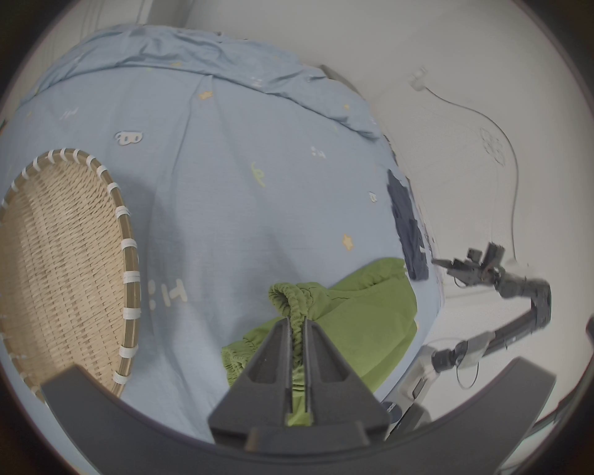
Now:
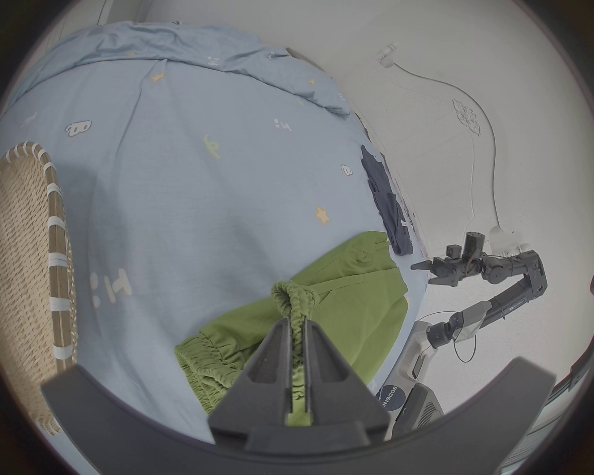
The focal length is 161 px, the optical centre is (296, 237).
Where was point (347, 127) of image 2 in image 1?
[376, 151]
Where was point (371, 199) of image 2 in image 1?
[393, 225]
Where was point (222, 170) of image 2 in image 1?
[267, 198]
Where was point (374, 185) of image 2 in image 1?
[397, 211]
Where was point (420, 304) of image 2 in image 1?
[429, 329]
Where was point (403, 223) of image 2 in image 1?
[421, 249]
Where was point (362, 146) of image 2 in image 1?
[389, 170]
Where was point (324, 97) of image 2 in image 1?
[357, 121]
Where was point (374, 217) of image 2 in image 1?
[394, 244]
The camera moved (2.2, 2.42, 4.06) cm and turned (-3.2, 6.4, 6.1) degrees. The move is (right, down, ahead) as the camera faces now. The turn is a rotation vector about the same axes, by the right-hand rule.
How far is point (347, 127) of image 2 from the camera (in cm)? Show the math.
Match in image 1: (376, 151)
Lens distortion: too large to triangulate
Depth by eye ≈ 64.3 cm
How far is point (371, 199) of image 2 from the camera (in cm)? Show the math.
Match in image 1: (393, 225)
Lens distortion: too large to triangulate
Depth by eye ≈ 50.4 cm
